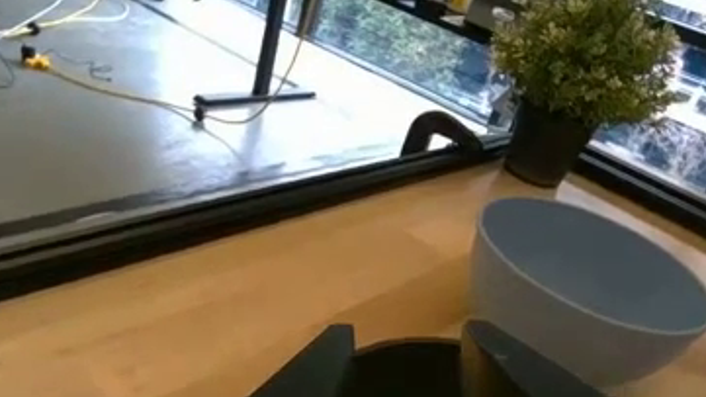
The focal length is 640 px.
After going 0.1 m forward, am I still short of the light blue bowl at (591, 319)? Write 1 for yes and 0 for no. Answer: 1
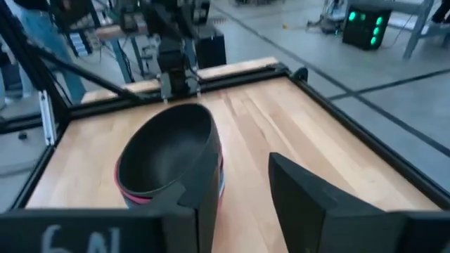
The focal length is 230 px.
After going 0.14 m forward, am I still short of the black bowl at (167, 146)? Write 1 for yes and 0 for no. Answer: 1
